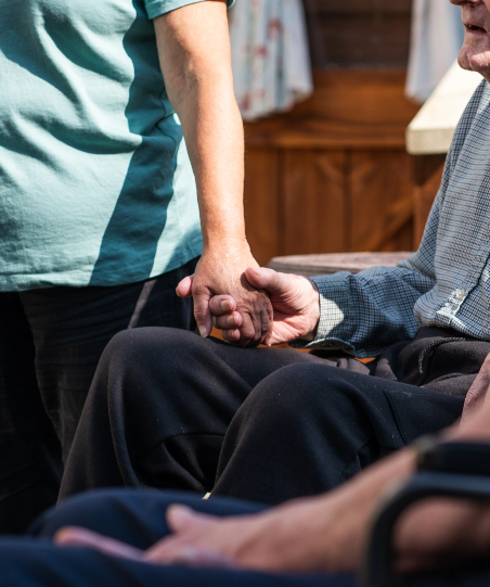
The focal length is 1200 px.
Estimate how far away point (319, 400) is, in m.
1.420
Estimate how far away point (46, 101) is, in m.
1.776
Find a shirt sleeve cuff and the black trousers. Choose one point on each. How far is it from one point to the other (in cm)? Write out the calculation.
Shirt sleeve cuff: pixel (331, 315), depth ≈ 181.6 cm
Black trousers: pixel (239, 419), depth ≈ 145.5 cm
Offset across the image ≈ 18.2 cm
Depth offset = 181.6 − 145.5 = 36.1 cm
Straight-line distance = √(offset across the image² + depth offset²) = √(18.2² + 36.1²) = 40.4 cm
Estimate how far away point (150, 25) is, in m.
1.808
